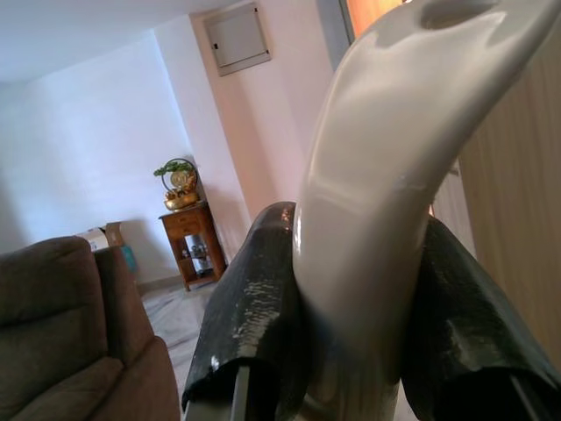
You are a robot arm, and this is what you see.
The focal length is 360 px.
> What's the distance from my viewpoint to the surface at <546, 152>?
Depth: 913 millimetres.
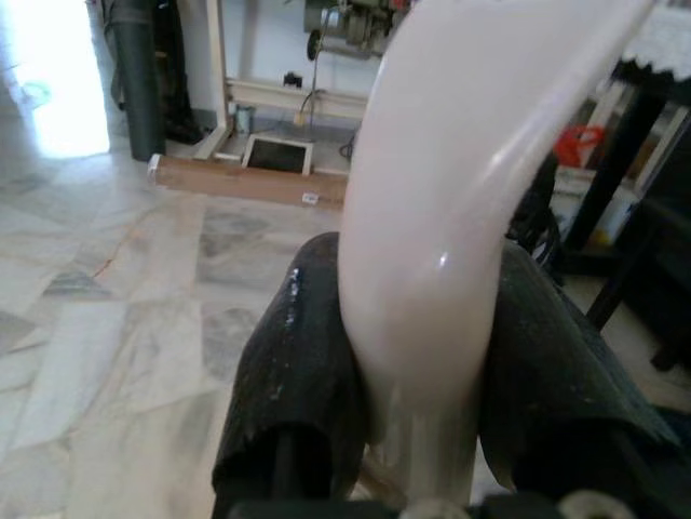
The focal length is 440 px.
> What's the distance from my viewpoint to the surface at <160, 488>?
Depth: 725 millimetres.
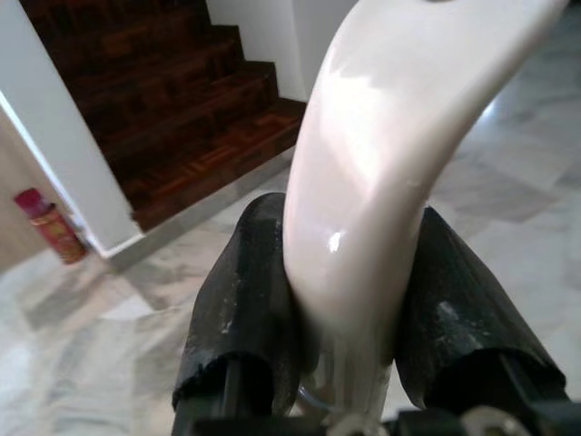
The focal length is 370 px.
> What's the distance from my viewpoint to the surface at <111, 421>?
Depth: 871 millimetres.
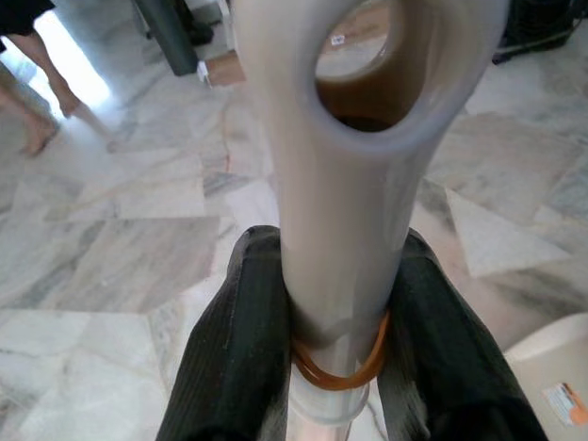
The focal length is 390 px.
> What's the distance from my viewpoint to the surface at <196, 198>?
Depth: 1175 millimetres.
